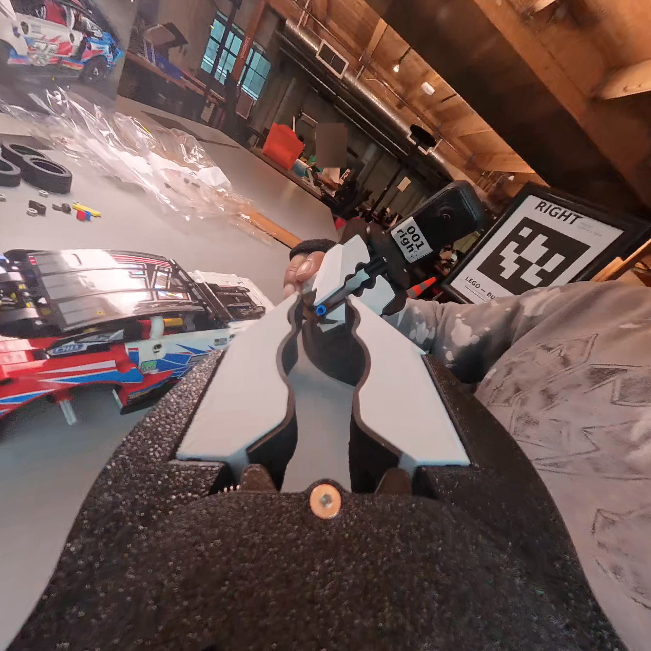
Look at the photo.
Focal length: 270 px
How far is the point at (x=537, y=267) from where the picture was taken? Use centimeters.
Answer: I'd estimate 60.7cm.
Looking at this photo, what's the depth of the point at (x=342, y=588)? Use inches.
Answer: It's about 1.6in away.
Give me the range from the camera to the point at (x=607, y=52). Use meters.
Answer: Approximately 2.558m.
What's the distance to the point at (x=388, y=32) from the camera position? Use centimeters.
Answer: Estimated at 468.3cm.
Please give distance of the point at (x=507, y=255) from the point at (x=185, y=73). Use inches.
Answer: Close to 165.0in.
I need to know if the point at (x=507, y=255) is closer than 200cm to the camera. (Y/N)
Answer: Y
